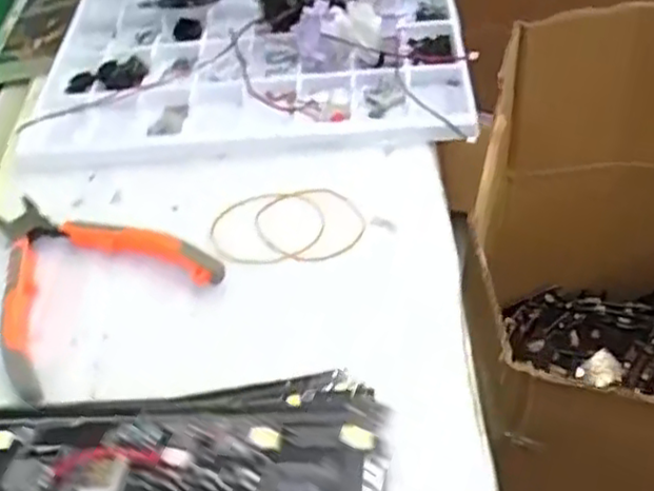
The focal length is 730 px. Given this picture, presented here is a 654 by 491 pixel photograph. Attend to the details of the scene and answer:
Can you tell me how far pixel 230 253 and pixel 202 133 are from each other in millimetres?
114

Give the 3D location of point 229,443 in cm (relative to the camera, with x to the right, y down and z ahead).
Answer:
(-2.6, 5.2, 19.0)

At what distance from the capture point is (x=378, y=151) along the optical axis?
492 millimetres

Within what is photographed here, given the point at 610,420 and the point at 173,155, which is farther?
the point at 173,155

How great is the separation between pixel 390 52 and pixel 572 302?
62.6 cm

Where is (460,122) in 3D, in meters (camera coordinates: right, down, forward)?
(0.089, -0.081, 0.482)

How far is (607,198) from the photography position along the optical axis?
94.9 cm

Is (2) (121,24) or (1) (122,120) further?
(2) (121,24)

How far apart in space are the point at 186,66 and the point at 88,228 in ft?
0.60

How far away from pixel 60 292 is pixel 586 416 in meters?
0.33

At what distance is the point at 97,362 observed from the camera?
0.39m

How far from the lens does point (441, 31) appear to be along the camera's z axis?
0.57m

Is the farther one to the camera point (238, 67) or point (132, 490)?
point (238, 67)

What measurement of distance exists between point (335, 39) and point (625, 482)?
371 mm

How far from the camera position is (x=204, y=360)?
39.5 centimetres

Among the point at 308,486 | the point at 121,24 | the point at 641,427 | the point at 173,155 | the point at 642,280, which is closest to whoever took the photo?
the point at 308,486

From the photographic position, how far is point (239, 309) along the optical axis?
413 mm

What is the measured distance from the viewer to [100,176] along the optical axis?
19.32 inches

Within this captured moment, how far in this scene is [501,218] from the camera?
37.70 inches

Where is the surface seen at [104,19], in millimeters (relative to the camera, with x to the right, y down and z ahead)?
(-194, -197, 629)

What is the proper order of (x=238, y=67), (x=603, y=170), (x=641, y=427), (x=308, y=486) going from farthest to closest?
(x=603, y=170) → (x=238, y=67) → (x=641, y=427) → (x=308, y=486)

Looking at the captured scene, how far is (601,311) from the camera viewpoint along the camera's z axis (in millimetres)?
1024

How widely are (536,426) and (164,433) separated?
1.164 ft
